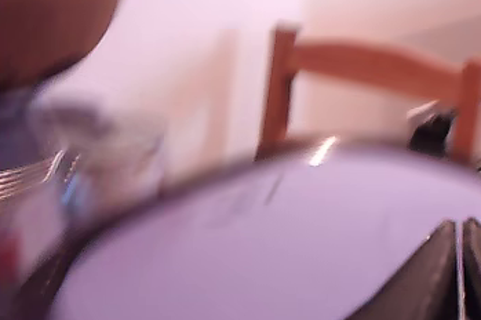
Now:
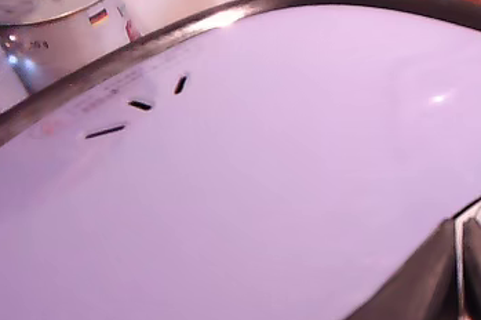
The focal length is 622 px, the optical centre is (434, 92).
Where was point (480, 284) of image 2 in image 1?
on the gripper
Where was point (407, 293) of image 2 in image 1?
on the gripper
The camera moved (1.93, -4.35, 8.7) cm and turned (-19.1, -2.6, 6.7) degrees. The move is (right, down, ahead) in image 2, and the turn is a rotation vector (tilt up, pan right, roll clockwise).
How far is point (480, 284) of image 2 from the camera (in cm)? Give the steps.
In image 1: it moves with the camera, so can't triangulate
Depth ≈ 10.2 cm
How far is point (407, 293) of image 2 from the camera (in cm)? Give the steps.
In image 1: it moves with the camera, so can't triangulate
Depth ≈ 9.8 cm
